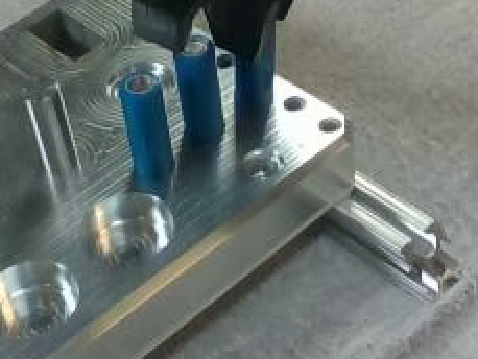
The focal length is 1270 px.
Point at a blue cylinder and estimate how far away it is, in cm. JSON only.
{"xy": [138, 92], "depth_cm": 50.6}
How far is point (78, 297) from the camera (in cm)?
50.0
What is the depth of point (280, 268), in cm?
56.5
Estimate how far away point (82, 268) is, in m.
0.510
